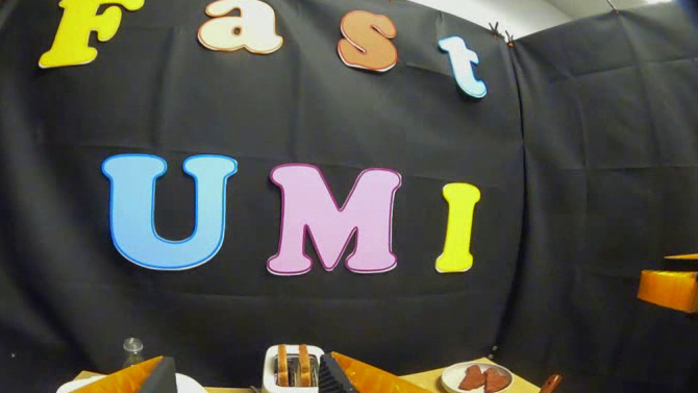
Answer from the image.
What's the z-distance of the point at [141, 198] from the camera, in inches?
25.8
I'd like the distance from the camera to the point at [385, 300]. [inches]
33.8
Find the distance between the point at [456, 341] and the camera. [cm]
94.2
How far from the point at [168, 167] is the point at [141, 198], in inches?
4.2
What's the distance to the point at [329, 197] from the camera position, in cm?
82.9
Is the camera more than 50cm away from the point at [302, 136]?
Yes
